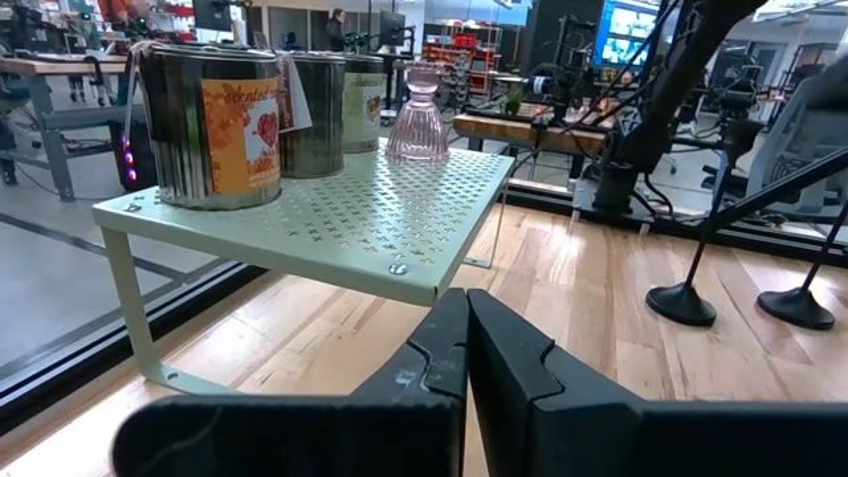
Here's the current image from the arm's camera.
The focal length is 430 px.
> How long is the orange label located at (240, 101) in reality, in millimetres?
~65mm
